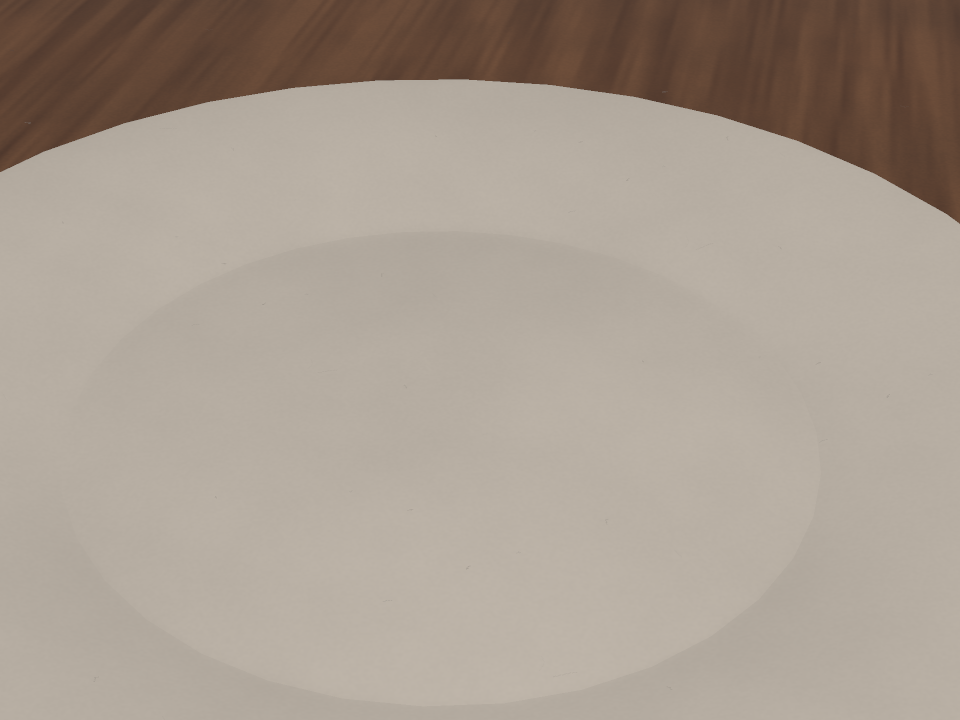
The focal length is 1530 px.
**Tell me the distance from the viewpoint to point (893,172). I need it in inches.**
about 14.2 inches

**What's the depth of point (613,404) in this frame (inches)?**
about 10.9 inches

**How much distance separates the camera from point (841,631) (inches)?**
about 8.8 inches

**Along the viewing direction, how far away is point (837,298) (inches)?**
about 11.7 inches

**What depth would a depth sensor at the camera report for point (877,384) (inches)?**
about 10.9 inches

**how about point (501,515), is it farther than 4.7 inches from the camera
True or false?**
true

**Checking: how far is point (319,380) from my camera right now (inches)?**
about 11.1 inches

